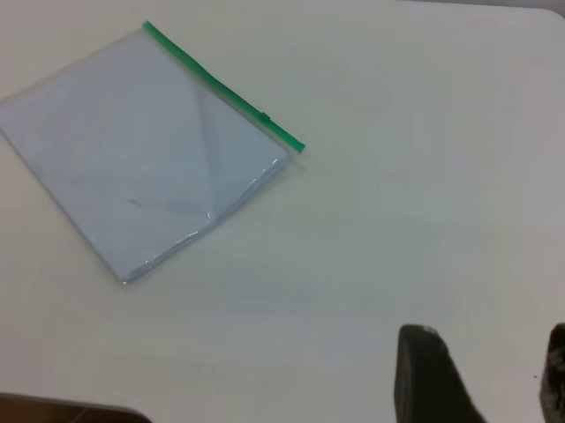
How far is the spot at pixel (249, 97) from where the picture was taken?
a) 43.6 cm b) 64.9 cm
=> b)
How far off is the spot at pixel (250, 218) from whoever took this picture?
a) 35.6 cm b) 56.0 cm
=> b)
Kindly provide the distance between the spot at pixel (281, 352) and the spot at pixel (249, 97).
a) 51.1 cm b) 31.5 cm
=> b)
Which is nearer to us in this shot, the spot at pixel (123, 363) or the spot at pixel (412, 179)?
a) the spot at pixel (123, 363) b) the spot at pixel (412, 179)
=> a)
Tell me how far into the scene the spot at pixel (281, 352) sits, measured from the camera.
a) 22.3 cm b) 48.7 cm c) 106.5 cm d) 10.2 cm
=> b)
Does the camera see the spot at pixel (228, 140) at a greater distance than the spot at pixel (27, 294)?
a) No b) Yes
=> b)
